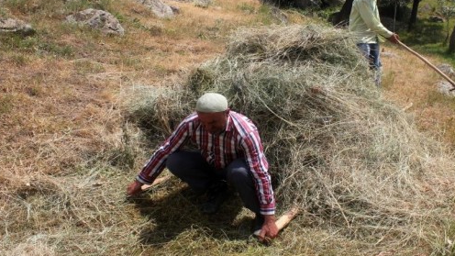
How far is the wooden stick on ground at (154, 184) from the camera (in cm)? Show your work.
Edges: (141, 189), (169, 176)
Actual span ≈ 28.4 cm
Span in pixels = √((169 - 141)² + (189 - 176)²) = 31 px
Focal length ≈ 450 px
Depth = focal length · actual span / span in pixels = 450 · 28.4 / 31 = 412.3 cm
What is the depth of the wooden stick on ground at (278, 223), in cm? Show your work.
Edges: (255, 236), (299, 209)
Actual span ≈ 41.9 cm
Span in pixels = √((299 - 255)² + (236 - 209)²) = 52 px
Depth = focal length · actual span / span in pixels = 450 · 41.9 / 52 = 362.6 cm
